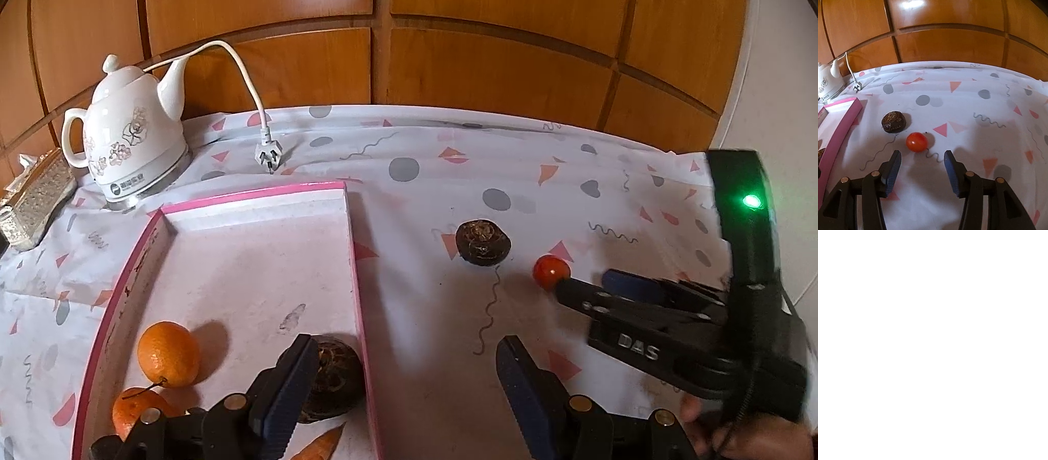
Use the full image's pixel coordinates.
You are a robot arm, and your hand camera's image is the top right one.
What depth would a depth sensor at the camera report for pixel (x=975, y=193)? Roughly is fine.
5 centimetres

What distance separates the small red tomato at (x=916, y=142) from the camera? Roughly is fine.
14 centimetres

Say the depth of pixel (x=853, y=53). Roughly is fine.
33 centimetres

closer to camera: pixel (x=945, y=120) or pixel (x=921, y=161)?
pixel (x=921, y=161)

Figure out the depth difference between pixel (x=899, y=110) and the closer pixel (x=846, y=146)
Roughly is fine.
7 centimetres

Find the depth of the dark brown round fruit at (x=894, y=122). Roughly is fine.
17 centimetres

